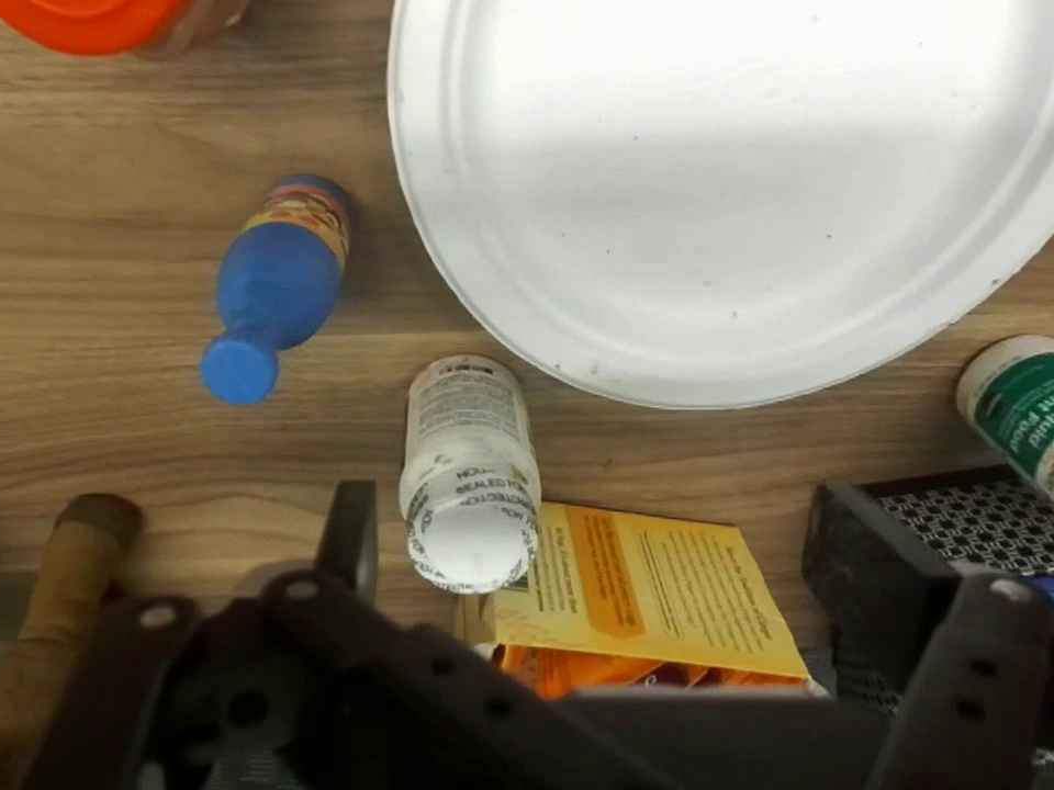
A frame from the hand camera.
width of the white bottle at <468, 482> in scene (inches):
1.7
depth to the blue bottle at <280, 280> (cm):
20.2
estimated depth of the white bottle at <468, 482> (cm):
23.6
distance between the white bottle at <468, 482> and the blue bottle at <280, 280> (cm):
8.0
